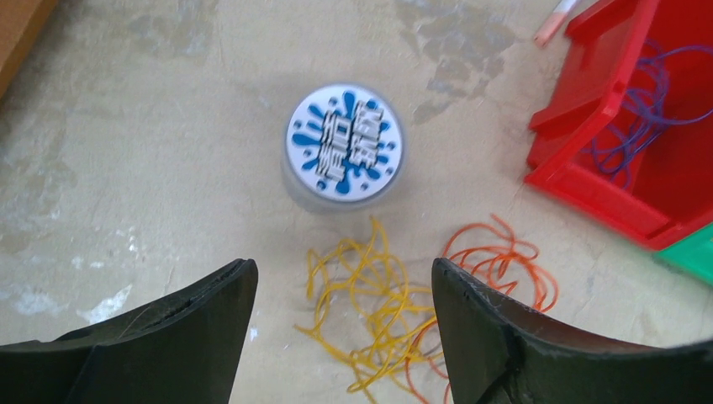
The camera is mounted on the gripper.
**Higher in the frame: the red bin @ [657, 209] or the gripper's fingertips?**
In the frame, the red bin @ [657, 209] appears higher than the gripper's fingertips.

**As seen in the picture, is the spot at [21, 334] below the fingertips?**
Yes.

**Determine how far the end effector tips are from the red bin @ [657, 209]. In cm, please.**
Close to 26.2 centimetres.

